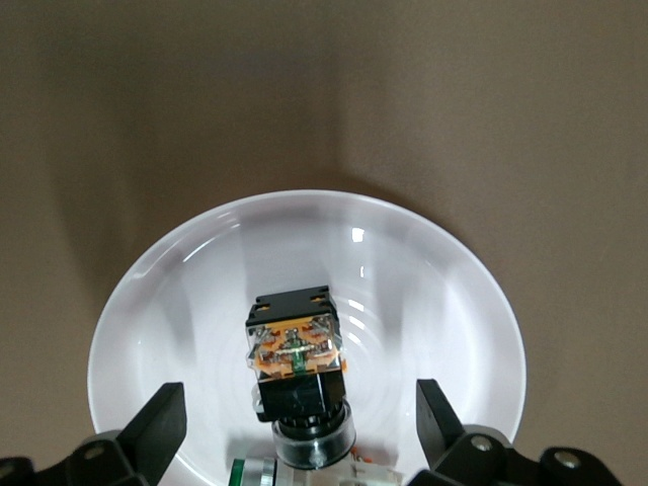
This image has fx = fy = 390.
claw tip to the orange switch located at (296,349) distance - 1.0 inches.
